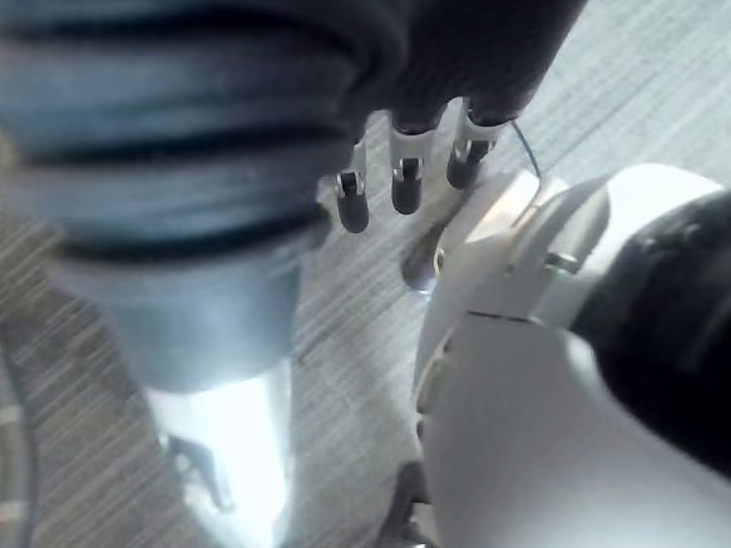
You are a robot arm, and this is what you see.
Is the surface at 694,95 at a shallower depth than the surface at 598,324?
nope
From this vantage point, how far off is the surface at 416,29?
7.1 centimetres
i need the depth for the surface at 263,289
6.0 centimetres
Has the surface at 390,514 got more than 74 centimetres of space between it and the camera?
nope
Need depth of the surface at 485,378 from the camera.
12.6 centimetres
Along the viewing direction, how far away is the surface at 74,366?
48.8 centimetres
